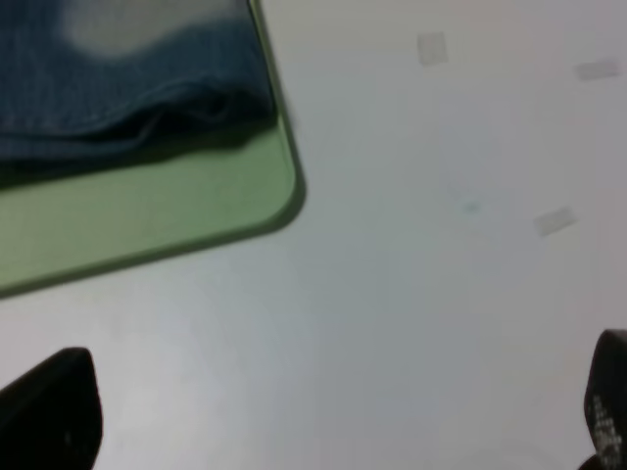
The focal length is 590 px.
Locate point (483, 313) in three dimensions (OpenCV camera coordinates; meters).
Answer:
(0.105, 0.050, 0.372)

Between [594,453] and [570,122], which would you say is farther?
[570,122]

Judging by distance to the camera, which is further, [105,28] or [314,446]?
[105,28]

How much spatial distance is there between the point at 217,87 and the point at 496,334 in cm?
24.0

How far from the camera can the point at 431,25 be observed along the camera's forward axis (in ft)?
1.508

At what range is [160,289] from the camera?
392mm

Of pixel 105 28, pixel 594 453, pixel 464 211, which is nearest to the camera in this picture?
pixel 594 453

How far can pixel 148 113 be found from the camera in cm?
41.0

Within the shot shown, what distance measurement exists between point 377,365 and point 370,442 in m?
0.044

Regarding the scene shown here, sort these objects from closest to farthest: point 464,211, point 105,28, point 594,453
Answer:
1. point 594,453
2. point 464,211
3. point 105,28

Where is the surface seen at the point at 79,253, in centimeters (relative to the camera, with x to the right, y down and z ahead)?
(-15.8, 1.3, 40.3)

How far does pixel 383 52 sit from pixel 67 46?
9.40 inches

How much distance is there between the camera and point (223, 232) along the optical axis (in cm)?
39.9

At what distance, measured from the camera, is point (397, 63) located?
448mm

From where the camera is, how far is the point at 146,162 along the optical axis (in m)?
0.427

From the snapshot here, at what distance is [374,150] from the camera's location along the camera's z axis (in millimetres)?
421

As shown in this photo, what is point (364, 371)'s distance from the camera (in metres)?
0.363

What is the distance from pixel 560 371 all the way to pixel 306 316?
0.511 feet

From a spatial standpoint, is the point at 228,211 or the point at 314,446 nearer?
the point at 314,446

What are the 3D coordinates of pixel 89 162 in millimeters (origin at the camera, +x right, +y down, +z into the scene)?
(-160, -51, 428)

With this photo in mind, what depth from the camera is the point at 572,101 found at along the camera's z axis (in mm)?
427

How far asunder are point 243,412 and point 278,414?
0.021 m

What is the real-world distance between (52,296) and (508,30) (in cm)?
37.8
